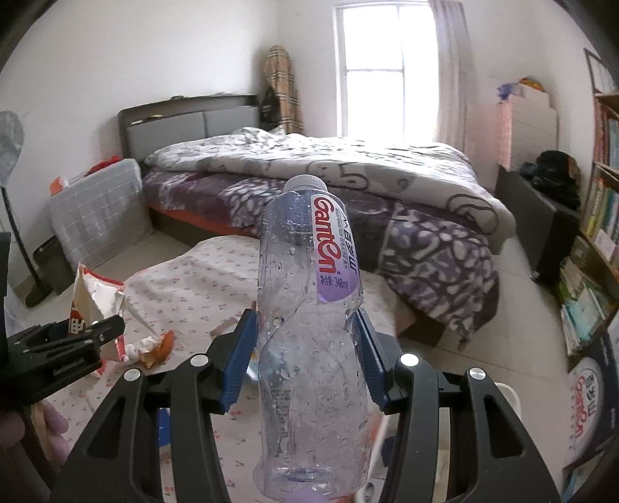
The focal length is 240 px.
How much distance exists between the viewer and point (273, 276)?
0.118 metres

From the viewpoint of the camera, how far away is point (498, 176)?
1.603m

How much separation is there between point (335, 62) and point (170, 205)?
2335mm

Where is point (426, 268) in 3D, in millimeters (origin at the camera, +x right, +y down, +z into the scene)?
(250, 24, 444)

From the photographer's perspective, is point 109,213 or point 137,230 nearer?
point 109,213

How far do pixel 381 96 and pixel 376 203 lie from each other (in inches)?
86.92

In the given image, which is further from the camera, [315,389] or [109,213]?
[109,213]

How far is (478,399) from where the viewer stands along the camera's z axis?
0.164 feet

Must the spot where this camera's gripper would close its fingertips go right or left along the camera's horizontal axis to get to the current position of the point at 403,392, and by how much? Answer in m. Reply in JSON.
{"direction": "right", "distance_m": 0.032}

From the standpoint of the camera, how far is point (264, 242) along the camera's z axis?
0.132 m

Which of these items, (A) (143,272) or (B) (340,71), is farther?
(B) (340,71)

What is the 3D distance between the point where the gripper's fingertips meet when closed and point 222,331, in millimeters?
248

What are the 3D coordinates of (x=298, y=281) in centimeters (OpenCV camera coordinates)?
(-0.3, 1.2, 11.3)

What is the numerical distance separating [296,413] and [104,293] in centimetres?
20.2

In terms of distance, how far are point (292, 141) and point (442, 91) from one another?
5.014 feet

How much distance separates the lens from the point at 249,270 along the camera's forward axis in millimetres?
500

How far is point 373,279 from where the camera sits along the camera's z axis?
476 millimetres

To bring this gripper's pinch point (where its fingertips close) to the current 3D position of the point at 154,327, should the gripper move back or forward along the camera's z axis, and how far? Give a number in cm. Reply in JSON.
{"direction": "forward", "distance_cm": 23.9}

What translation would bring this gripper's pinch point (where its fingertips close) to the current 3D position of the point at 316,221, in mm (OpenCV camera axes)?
(5, -56, 1)

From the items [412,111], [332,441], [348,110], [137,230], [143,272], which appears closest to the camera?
[332,441]

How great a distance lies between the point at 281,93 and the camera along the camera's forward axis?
2.147m

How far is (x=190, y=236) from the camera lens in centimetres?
107.3

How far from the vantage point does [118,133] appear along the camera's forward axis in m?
1.176

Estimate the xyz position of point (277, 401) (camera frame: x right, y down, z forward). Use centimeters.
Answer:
(-1.1, 5.9, 8.4)

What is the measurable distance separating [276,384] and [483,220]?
0.591m

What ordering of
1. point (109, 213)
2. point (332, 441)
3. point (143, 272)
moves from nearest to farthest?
1. point (332, 441)
2. point (143, 272)
3. point (109, 213)

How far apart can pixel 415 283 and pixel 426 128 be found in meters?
2.209
